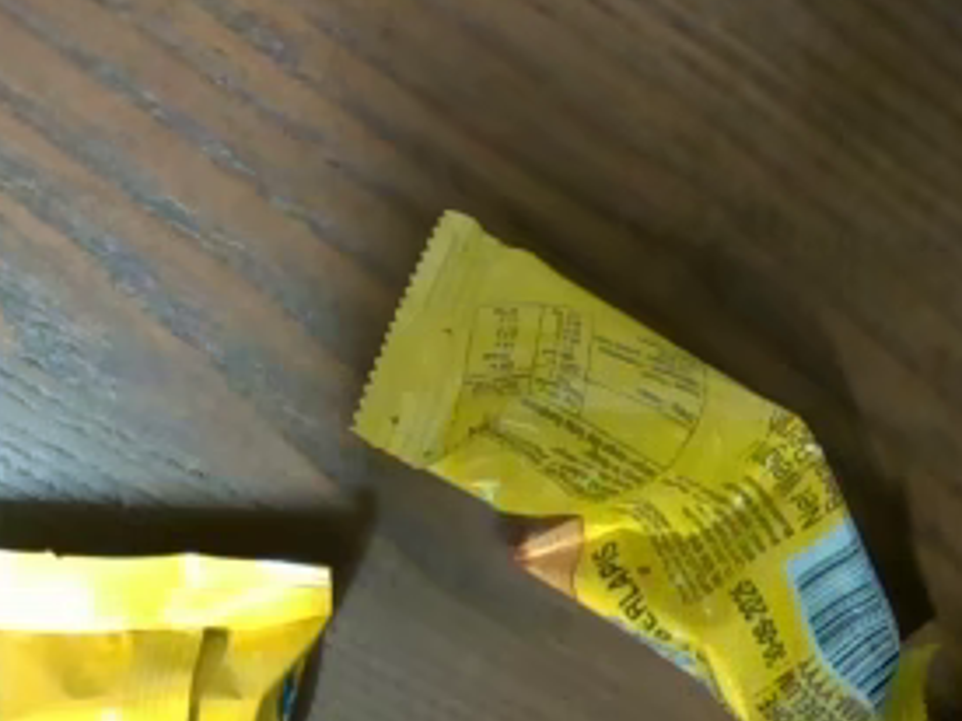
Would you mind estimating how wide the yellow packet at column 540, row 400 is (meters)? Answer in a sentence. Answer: From the image, the width of the yellow packet at column 540, row 400 is estimated at 0.042 m.
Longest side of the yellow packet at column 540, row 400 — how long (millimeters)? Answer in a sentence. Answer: From one end to the other, the yellow packet at column 540, row 400 is roughly 102 mm.
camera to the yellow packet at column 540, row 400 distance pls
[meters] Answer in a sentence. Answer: The camera is separated from the yellow packet at column 540, row 400 by 0.160 m.
